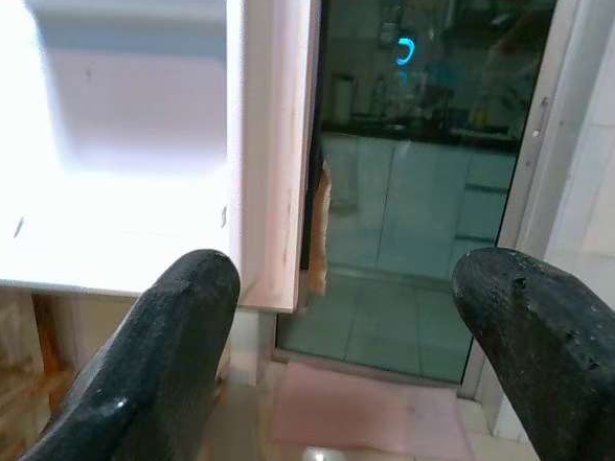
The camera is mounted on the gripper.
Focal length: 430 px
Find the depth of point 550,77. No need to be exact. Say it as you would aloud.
Eighty-seven centimetres

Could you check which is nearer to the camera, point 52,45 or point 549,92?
Point 52,45

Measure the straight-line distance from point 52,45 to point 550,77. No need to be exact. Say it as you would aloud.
Eighty-nine centimetres

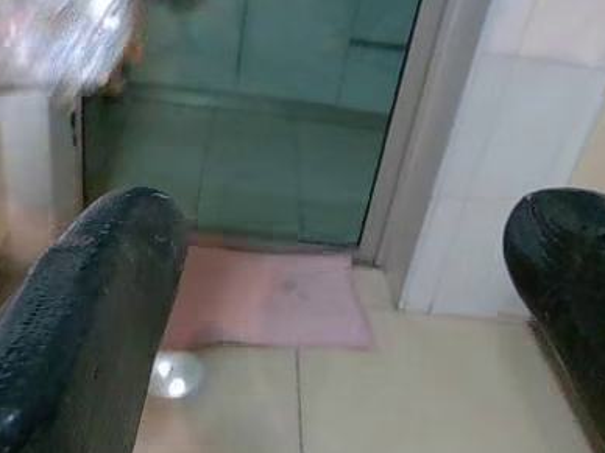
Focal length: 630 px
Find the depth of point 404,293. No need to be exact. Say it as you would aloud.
One hundred twenty-four centimetres

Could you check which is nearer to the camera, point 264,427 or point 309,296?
Point 264,427

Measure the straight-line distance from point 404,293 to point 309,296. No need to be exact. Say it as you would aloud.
Eighteen centimetres

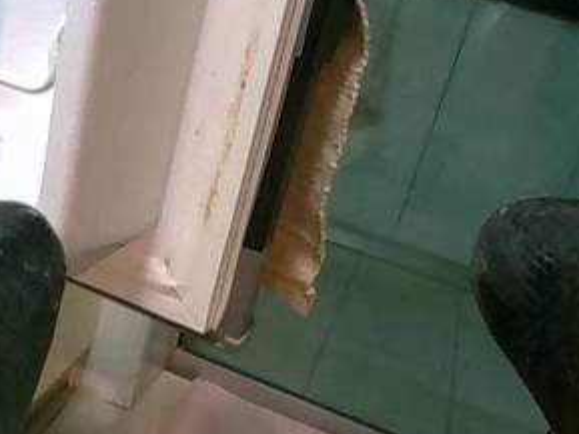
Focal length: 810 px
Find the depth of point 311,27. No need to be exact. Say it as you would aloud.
Thirty-five centimetres

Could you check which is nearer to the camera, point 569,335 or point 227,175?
Point 569,335

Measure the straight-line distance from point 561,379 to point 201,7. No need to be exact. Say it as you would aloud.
Twenty-five centimetres

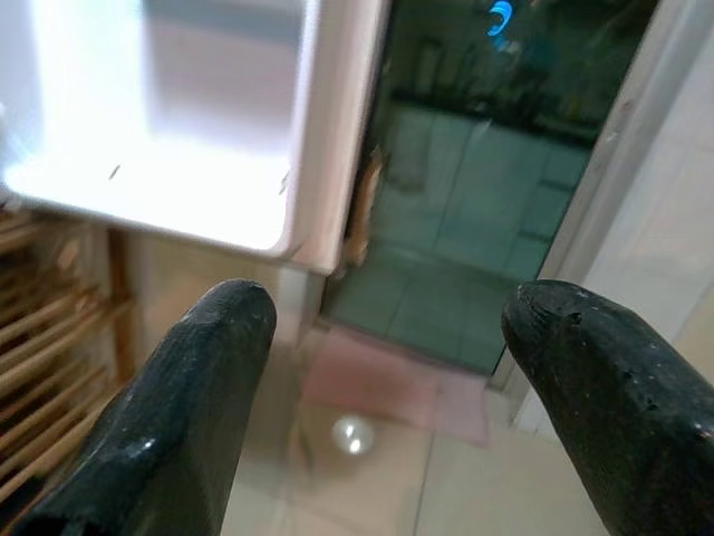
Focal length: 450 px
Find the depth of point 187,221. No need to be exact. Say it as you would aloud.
Forty-three centimetres

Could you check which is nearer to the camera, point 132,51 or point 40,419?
Point 132,51

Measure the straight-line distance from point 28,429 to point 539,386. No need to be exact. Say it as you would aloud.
Eighty-nine centimetres

